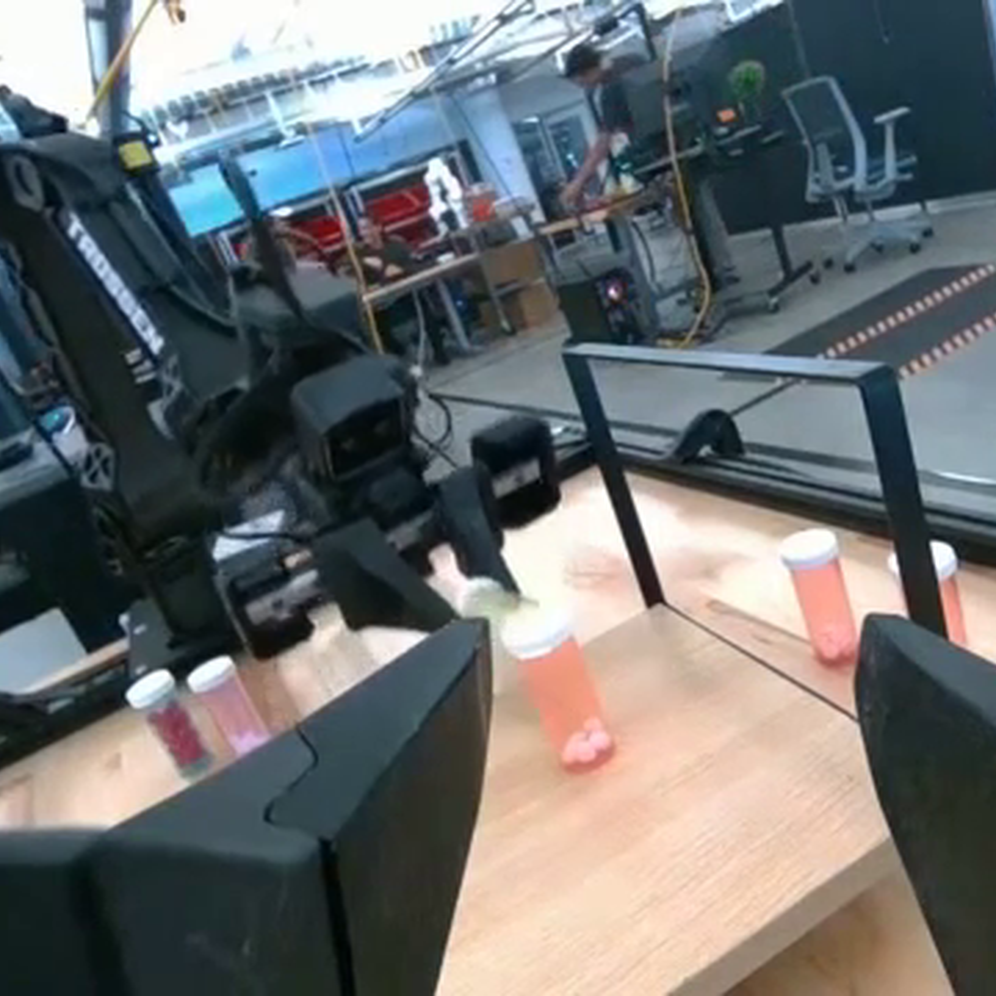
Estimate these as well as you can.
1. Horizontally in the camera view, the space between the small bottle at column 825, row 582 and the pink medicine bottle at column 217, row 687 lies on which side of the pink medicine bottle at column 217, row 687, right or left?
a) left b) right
b
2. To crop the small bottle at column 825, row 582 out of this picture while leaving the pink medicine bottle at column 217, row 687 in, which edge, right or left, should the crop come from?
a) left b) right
b
